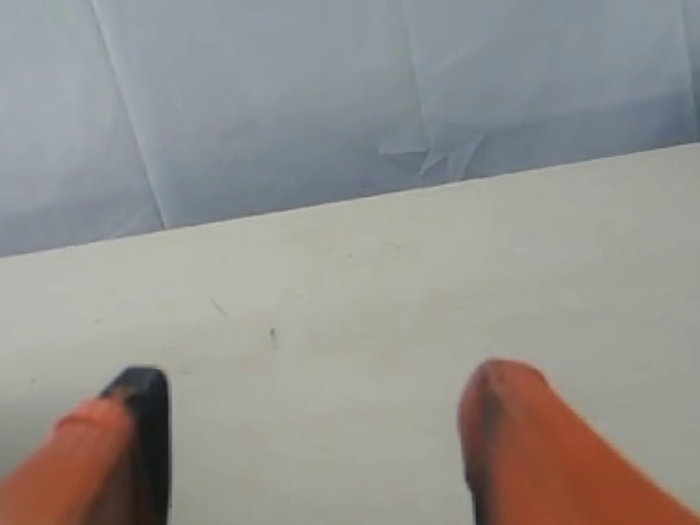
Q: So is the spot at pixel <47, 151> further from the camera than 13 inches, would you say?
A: yes
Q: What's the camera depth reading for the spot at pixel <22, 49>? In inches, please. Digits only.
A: 30.8
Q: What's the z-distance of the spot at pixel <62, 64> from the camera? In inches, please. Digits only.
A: 31.0
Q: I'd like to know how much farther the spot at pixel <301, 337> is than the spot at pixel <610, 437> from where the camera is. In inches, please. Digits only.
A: 5.1
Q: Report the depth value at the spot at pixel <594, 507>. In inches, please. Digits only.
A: 3.3
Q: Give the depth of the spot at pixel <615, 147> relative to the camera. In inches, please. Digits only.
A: 31.3
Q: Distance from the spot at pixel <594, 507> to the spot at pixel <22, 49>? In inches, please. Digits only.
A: 31.3
